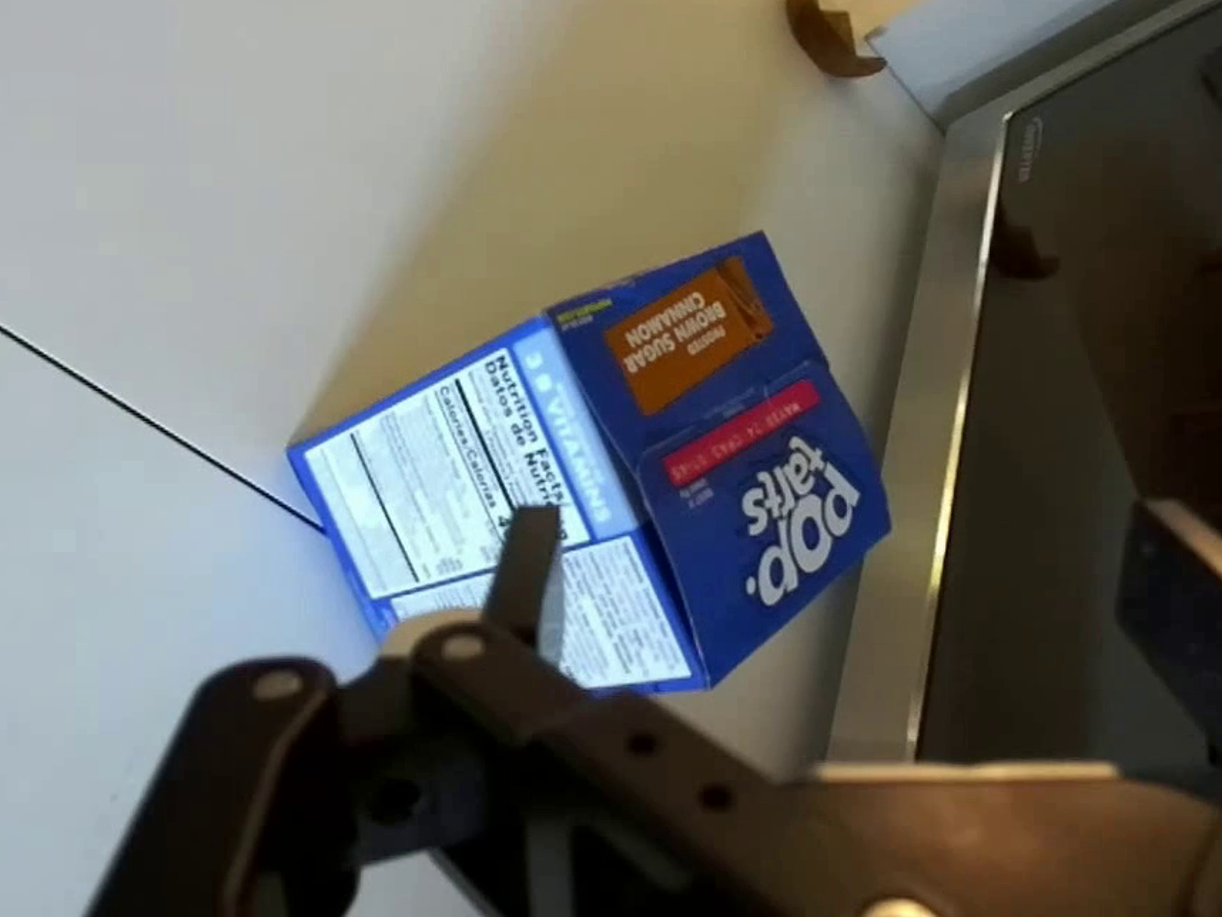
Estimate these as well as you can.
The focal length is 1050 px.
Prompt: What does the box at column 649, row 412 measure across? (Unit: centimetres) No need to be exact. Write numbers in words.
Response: nine centimetres

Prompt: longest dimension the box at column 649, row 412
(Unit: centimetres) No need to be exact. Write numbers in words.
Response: sixteen centimetres

